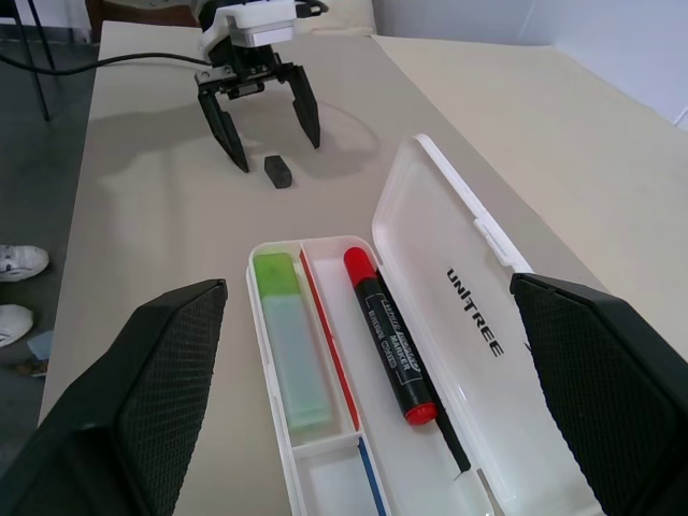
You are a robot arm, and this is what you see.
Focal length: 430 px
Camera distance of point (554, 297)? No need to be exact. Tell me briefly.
8 centimetres.
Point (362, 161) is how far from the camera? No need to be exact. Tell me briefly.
Approximately 41 centimetres.
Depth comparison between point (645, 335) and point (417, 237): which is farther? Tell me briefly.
Point (417, 237), by depth.
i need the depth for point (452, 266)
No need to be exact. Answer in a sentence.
That's 23 centimetres.
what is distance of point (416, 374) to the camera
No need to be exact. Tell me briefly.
Roughly 23 centimetres.
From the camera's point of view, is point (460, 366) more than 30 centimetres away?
No.
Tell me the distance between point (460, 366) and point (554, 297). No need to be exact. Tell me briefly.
Roughly 15 centimetres.
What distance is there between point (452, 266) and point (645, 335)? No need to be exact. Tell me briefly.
Estimated: 16 centimetres.
